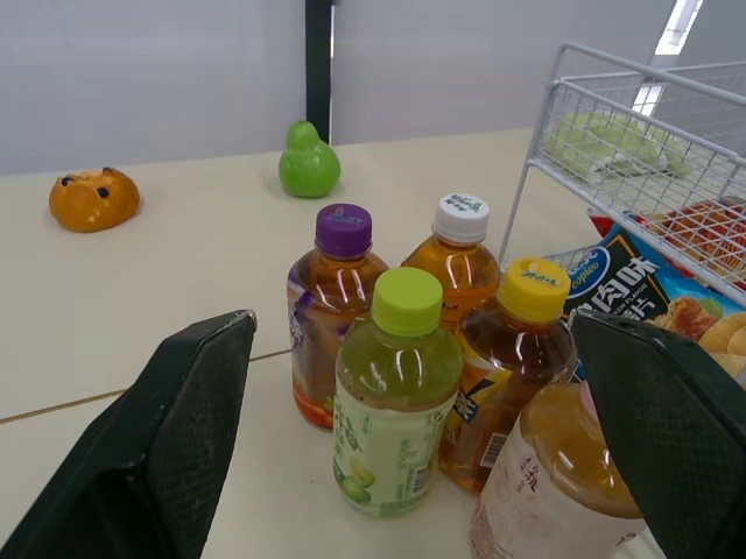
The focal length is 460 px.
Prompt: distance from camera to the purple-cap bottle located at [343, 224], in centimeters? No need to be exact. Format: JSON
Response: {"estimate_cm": 24}

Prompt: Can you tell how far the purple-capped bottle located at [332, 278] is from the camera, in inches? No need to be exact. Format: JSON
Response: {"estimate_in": 10}

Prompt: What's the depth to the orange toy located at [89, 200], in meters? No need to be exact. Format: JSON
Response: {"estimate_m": 0.46}

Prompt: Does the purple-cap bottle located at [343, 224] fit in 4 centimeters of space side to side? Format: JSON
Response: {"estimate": true}

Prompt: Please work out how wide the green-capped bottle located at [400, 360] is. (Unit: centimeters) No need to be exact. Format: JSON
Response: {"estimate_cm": 6}

